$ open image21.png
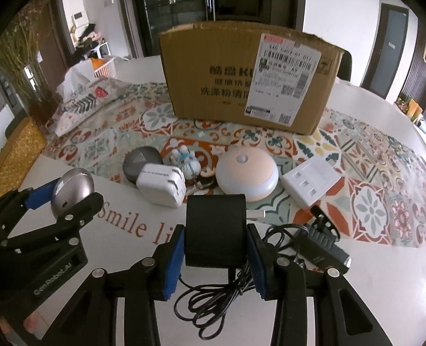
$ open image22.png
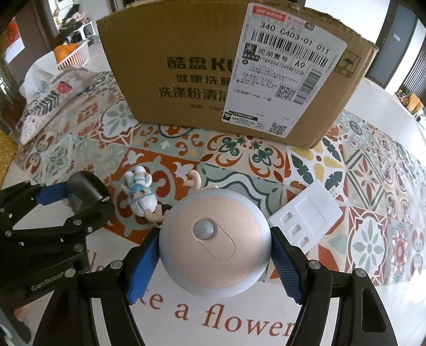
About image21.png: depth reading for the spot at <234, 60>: 18 cm
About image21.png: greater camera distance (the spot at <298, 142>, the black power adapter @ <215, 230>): the spot at <298, 142>
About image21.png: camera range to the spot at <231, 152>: 20 cm
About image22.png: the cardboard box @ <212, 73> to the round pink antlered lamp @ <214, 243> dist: 13 cm
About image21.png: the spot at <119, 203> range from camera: 20 cm
